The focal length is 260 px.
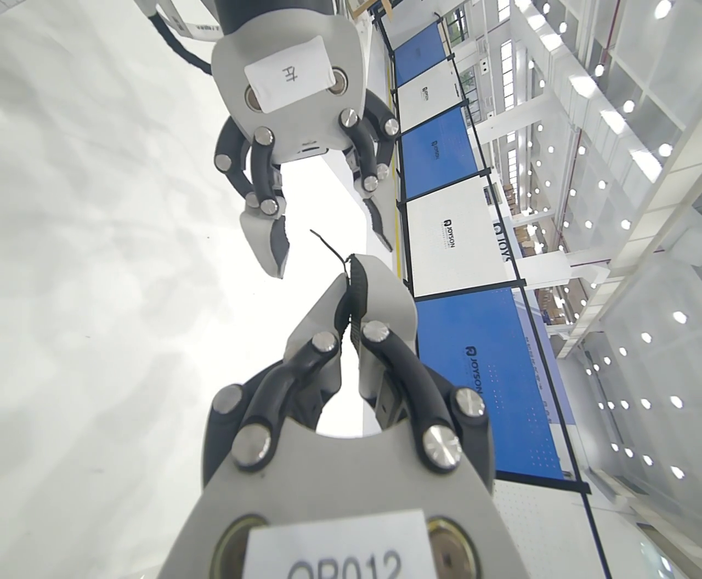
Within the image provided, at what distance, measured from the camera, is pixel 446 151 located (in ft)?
10.08

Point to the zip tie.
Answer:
(328, 246)

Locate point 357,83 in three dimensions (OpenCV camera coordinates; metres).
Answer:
(0.002, -0.116, 0.148)

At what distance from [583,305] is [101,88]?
26.698 feet

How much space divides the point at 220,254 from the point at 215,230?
0.03 meters

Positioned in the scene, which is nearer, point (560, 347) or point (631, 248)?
point (631, 248)

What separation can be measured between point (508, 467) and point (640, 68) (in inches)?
228.29

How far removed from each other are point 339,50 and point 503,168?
7.39 metres

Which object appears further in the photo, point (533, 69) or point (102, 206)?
point (533, 69)

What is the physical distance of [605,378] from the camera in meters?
6.01

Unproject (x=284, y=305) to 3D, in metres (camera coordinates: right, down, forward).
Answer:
(-0.105, 0.045, 0.375)

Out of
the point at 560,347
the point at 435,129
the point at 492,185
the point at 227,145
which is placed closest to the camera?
the point at 227,145

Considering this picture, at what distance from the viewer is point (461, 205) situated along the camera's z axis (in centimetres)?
267.1

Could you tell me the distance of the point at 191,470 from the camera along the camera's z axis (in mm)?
229

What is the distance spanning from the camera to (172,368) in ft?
0.76

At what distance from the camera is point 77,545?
160 mm

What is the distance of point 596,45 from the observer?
4.18m

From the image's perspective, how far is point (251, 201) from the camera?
16.4 centimetres
